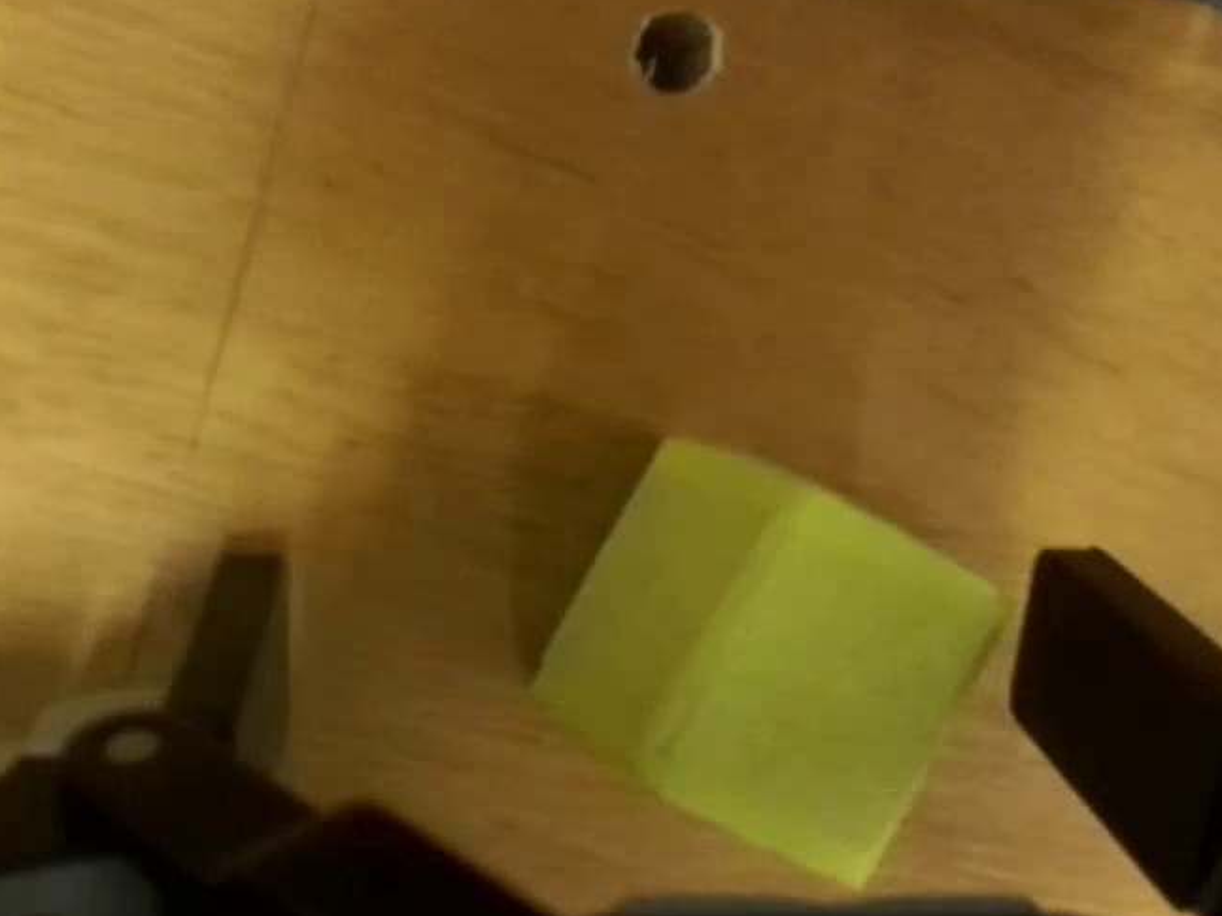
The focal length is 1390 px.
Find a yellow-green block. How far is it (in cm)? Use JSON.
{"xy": [769, 646], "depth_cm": 13.4}
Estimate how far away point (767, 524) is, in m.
0.135
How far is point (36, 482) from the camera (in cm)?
15.4
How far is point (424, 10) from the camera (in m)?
0.155
